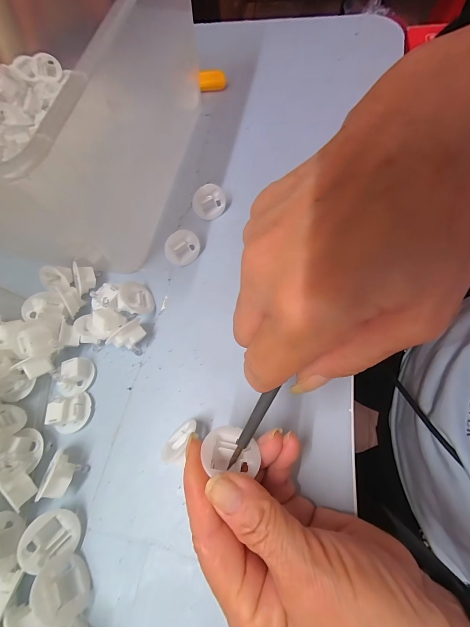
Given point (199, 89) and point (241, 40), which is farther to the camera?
point (241, 40)

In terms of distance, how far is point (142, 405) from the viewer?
8.74 inches

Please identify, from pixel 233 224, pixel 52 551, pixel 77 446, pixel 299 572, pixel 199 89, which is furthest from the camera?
pixel 199 89

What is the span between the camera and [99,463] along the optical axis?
0.209 m

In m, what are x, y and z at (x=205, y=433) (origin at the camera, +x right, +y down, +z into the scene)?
(-0.022, 0.087, 0.204)

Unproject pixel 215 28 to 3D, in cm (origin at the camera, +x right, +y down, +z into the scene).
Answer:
(-2.8, -40.0, 39.3)

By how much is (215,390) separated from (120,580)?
0.131m

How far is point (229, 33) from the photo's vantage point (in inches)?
15.20

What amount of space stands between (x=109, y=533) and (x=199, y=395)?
0.348 ft

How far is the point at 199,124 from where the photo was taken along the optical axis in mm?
339

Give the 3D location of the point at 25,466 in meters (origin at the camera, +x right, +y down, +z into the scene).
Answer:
(-0.145, 0.106, 0.194)

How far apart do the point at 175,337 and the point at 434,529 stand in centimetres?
29.3

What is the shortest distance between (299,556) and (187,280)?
0.207 meters

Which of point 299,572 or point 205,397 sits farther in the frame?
point 205,397

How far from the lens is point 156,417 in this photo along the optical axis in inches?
8.53

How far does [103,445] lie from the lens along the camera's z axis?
0.213m

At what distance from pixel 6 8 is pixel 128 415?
0.501 metres

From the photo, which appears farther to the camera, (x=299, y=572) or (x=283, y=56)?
(x=283, y=56)

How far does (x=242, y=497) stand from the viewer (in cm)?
13.3

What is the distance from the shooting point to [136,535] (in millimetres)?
188

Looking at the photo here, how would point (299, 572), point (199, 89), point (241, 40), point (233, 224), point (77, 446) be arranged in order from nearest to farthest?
point (299, 572) < point (77, 446) < point (233, 224) < point (199, 89) < point (241, 40)

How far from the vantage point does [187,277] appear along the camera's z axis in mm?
261

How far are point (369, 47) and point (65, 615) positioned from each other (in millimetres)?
593
